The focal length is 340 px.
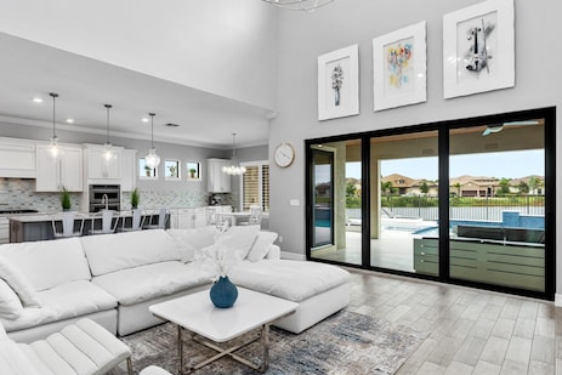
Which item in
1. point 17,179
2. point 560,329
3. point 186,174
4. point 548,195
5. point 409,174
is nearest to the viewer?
point 560,329

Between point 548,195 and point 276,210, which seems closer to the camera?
point 548,195

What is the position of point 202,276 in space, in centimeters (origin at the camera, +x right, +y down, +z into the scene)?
(-84, 93, 356)

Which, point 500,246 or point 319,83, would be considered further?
point 319,83

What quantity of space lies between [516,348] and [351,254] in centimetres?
295

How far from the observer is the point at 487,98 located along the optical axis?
451 cm

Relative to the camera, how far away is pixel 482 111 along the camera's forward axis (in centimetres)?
455

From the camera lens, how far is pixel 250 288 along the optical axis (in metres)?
3.35

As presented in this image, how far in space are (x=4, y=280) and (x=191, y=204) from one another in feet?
25.7

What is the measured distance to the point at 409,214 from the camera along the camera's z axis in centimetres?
529

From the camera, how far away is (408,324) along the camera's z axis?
134 inches

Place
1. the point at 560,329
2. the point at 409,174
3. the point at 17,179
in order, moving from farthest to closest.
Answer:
the point at 17,179 → the point at 409,174 → the point at 560,329

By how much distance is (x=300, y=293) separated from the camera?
10.1 feet

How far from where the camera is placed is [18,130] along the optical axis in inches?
258

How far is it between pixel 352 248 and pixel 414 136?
2000 mm

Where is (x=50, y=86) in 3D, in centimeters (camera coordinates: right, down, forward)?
(-328, -143, 460)

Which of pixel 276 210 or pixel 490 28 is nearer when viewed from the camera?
pixel 490 28

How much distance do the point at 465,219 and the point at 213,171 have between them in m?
7.48

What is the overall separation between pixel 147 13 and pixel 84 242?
2.87m

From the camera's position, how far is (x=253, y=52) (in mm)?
5813

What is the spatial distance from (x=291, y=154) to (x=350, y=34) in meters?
2.17

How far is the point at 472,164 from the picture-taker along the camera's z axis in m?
4.75

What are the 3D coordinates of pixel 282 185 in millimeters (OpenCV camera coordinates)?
(-1, -50, 6458)
